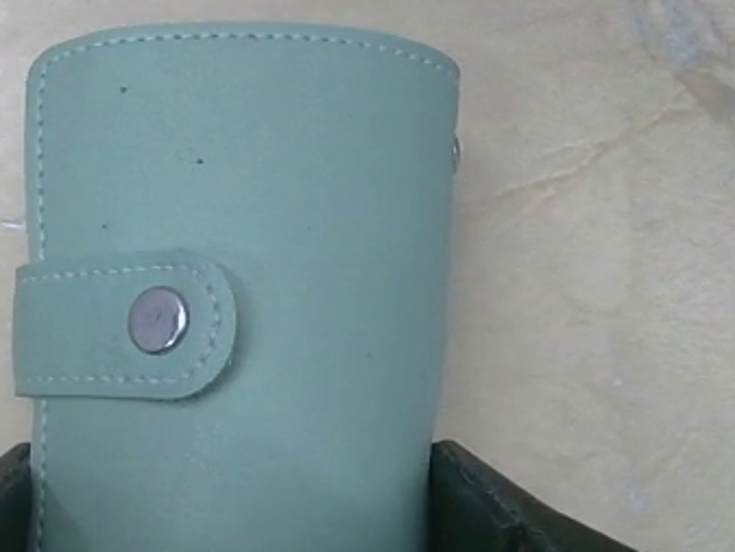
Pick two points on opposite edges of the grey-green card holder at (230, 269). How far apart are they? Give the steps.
Physical size ≈ 6.8 cm
Edges: (13, 354), (440, 376)
Size in pixels = √((440 − 13)² + (376 − 354)²) = 428 px
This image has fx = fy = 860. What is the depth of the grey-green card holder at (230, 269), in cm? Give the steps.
Depth = focal length × physical size / size in pixels = 860 × 6.8 / 428 = 13.7 cm
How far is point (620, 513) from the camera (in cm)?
19.8
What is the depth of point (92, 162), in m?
0.134
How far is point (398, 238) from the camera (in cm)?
13.4
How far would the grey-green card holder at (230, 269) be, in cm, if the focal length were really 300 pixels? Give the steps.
Depth = focal length × physical size / size in pixels = 300 × 6.8 / 428 = 4.8 cm
